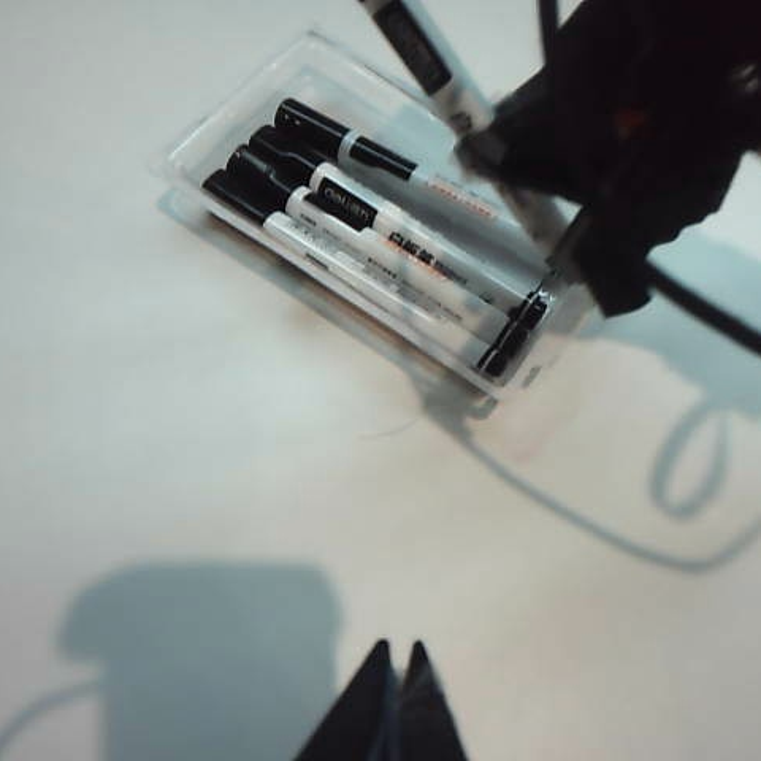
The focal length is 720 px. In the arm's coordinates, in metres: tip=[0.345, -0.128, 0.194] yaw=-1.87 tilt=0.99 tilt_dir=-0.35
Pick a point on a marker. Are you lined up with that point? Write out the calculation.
Marker: at (300, 122)
Where the gripper would land if it went straight down: (395, 725)
Offset right in the image ≈ -0.053 m
Offset up in the image ≈ 0.218 m
Image right, in the arm's axes = (cos(yaw), sin(yaw)) = (cos(-1.87), sin(-1.87)) = (-0.295, -0.956)
Image up, in the arm's axes = (-sin(yaw), cos(yaw)) = (0.956, -0.295)
Move = offset right × image right + offset up × image up = -0.053 × (-0.295, -0.956) + 0.218 × (0.956, -0.295) = (0.224, -0.014) m
Goal = tip + move = (0.345, -0.128) + (0.224, -0.014) = (0.569, -0.142) m
Length of the move = √(0.224² + (-0.014)²) = 0.224 m
Lined up (within 0.02 m)? 0.224 ≥ 0.02, so no
